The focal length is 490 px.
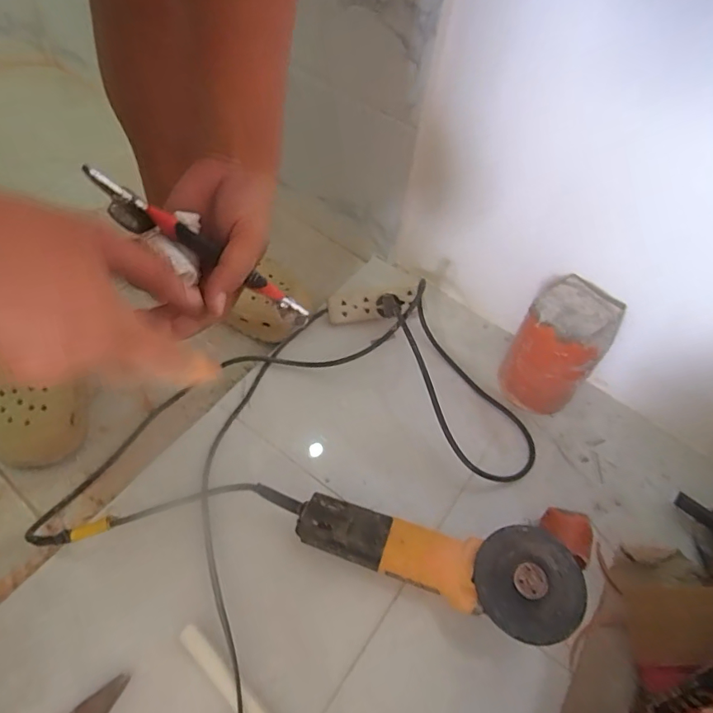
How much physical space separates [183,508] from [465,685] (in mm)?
357

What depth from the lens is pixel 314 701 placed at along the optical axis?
1.545 ft

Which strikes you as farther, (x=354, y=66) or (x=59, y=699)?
(x=354, y=66)

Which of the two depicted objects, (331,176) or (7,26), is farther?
(7,26)

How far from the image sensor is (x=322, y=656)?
49.0 cm

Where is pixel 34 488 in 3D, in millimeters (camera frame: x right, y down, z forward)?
(-392, 160, 594)

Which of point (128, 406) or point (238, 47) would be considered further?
point (128, 406)

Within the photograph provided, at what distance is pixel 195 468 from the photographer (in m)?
0.601

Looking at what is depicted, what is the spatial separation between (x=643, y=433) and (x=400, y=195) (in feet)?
1.570

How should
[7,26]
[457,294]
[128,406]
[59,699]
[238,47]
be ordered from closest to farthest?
[238,47], [59,699], [128,406], [457,294], [7,26]

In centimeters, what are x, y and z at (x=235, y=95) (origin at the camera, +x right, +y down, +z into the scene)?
(-8.8, -19.0, 35.5)

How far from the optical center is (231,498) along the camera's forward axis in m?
0.566

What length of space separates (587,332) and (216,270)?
42.7cm

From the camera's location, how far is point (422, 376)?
0.606m

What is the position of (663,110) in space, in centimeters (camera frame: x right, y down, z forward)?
(26.3, -21.1, 41.9)

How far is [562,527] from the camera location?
1.768 feet

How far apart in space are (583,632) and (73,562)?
0.553 metres

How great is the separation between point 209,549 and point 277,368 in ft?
0.813

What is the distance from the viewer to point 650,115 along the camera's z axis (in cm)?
43.5

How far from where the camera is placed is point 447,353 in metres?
0.733

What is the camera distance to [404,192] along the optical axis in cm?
72.4

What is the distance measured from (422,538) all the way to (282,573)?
15.8 cm

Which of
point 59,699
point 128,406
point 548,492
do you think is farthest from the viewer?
point 128,406
